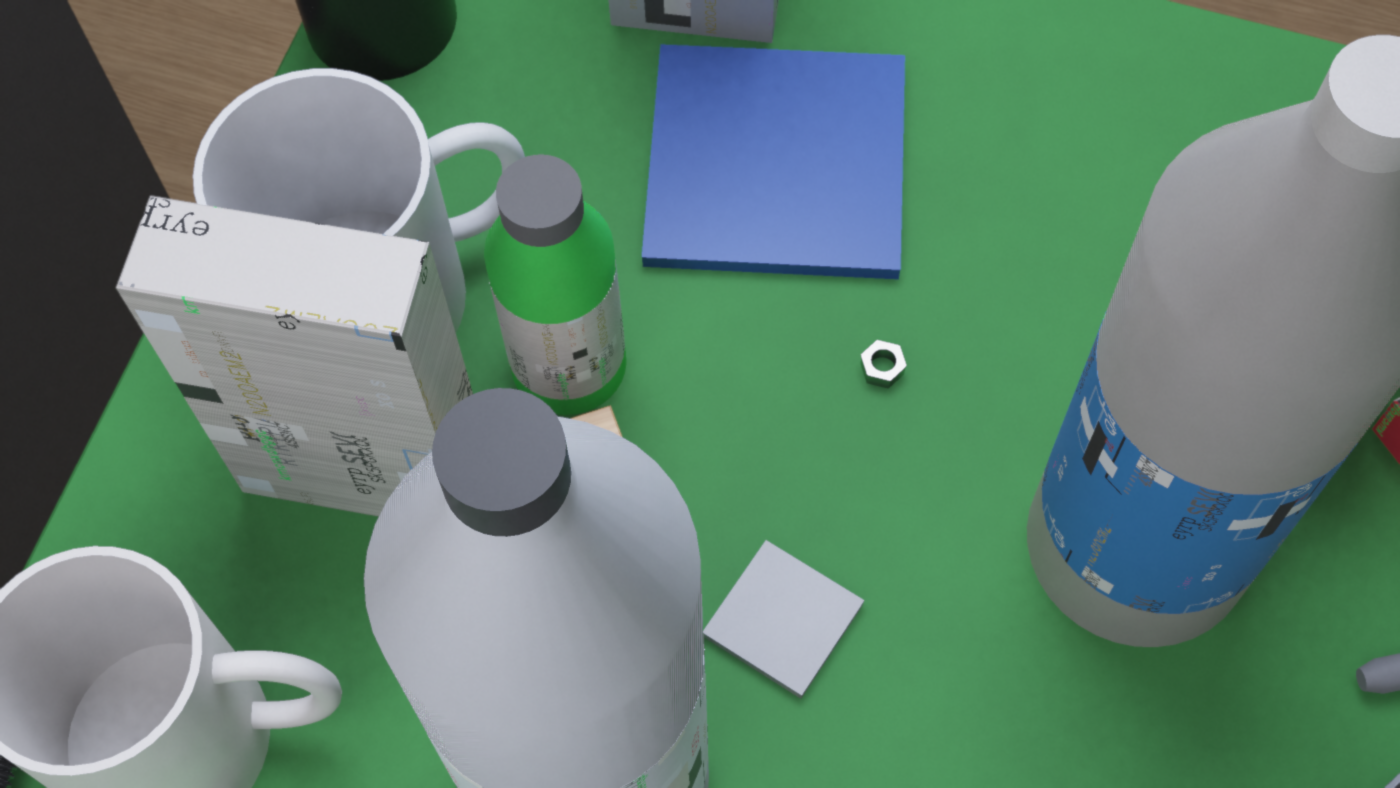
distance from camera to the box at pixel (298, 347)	61.0cm.
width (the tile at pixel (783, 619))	4.5cm.
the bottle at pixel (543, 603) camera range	44.5cm.
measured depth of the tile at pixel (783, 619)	72.0cm.
